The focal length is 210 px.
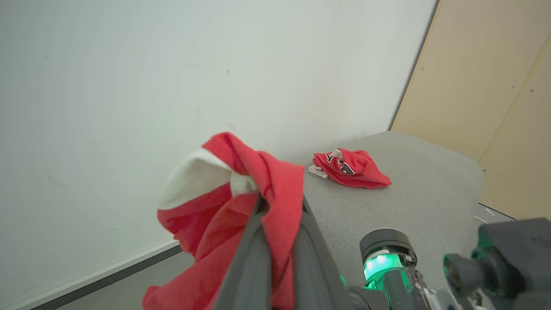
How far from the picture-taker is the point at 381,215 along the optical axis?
0.505 m

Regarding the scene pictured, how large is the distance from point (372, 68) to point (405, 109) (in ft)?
2.031

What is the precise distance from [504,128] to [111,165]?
5.992ft

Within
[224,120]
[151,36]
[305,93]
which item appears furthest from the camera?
[305,93]

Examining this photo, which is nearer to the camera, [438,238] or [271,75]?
[438,238]

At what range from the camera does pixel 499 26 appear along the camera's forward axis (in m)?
1.039

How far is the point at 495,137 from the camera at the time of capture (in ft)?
3.842

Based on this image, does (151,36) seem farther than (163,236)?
No

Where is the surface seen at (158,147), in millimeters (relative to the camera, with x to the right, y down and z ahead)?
(-305, -46, 545)

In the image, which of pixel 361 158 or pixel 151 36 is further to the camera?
pixel 361 158

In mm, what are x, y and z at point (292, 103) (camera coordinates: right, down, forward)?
(67, -236, 810)

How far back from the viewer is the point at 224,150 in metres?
0.096

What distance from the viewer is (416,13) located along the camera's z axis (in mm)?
1174

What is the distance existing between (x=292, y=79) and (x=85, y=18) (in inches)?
22.38

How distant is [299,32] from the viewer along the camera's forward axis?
2.256ft

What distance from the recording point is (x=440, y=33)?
1.256 m

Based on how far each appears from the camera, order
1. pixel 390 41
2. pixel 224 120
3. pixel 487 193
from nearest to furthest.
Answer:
1. pixel 224 120
2. pixel 390 41
3. pixel 487 193

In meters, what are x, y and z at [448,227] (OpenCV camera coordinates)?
(0.425, 0.156, 0.501)

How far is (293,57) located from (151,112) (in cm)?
48.5

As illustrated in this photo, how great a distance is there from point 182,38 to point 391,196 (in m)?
0.658

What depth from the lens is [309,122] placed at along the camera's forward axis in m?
0.929

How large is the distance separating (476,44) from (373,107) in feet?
2.158

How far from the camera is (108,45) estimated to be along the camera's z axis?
0.397 metres
